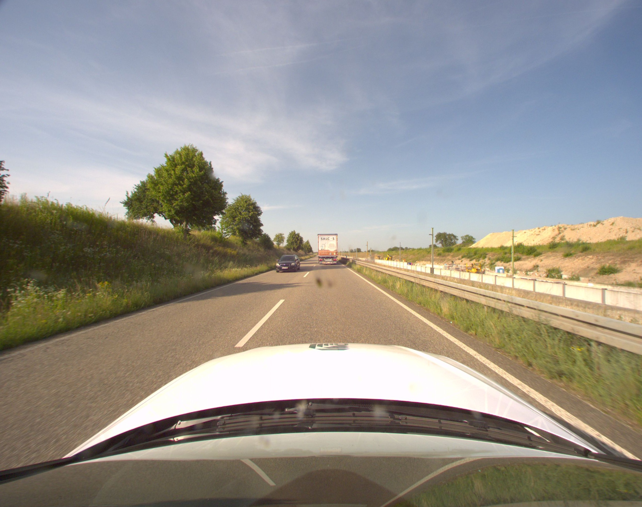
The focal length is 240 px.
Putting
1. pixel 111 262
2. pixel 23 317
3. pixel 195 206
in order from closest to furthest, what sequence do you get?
1. pixel 23 317
2. pixel 111 262
3. pixel 195 206

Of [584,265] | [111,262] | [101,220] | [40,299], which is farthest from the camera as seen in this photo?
[584,265]

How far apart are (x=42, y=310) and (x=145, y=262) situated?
8.83 metres

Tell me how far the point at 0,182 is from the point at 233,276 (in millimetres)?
9240

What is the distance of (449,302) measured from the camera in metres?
6.05

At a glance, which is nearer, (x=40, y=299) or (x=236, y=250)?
(x=40, y=299)

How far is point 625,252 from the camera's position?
126ft

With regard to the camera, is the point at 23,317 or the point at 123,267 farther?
the point at 123,267

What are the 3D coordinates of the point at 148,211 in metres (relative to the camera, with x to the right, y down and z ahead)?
(-27.21, -6.14, 36.90)

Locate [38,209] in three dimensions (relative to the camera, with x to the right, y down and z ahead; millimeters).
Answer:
(-13833, -2028, 11572)

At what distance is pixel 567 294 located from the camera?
17723 mm

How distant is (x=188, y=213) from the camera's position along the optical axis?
19.7m

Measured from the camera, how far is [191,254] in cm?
1845

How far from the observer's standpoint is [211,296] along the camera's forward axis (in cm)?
923

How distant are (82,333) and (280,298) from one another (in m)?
4.85

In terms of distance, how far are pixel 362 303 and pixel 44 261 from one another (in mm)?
11481

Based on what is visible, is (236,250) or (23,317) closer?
(23,317)

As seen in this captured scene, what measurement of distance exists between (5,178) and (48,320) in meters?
7.11

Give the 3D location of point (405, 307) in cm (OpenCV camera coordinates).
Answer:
(224, 154, 676)

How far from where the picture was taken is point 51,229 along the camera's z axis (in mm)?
10758

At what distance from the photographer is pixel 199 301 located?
327 inches

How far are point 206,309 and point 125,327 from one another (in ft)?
6.16

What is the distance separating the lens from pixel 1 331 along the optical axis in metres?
4.47
